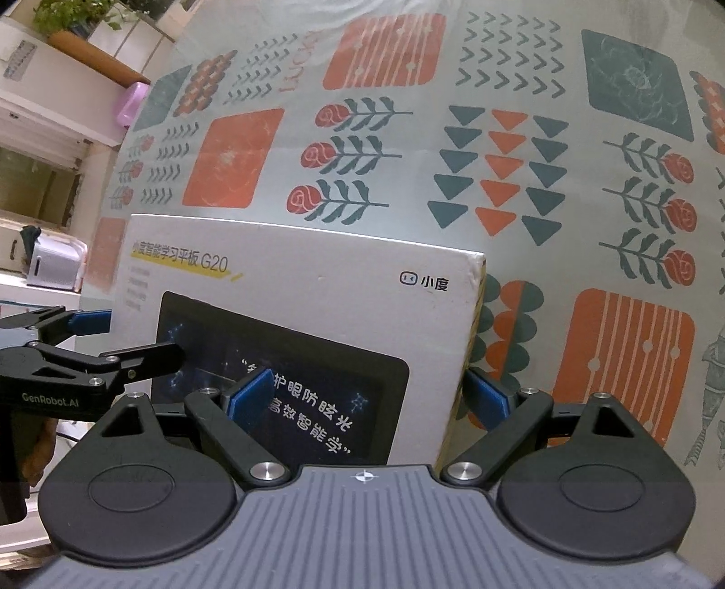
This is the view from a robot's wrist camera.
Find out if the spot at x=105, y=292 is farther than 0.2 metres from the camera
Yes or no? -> yes
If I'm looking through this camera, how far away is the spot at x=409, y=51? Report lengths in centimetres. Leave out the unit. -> 23.8
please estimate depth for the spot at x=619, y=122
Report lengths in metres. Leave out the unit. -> 0.174
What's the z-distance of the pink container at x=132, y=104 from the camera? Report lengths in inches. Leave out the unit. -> 59.3
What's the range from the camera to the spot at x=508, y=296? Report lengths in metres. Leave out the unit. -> 0.194
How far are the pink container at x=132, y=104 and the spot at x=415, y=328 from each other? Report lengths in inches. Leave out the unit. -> 93.1
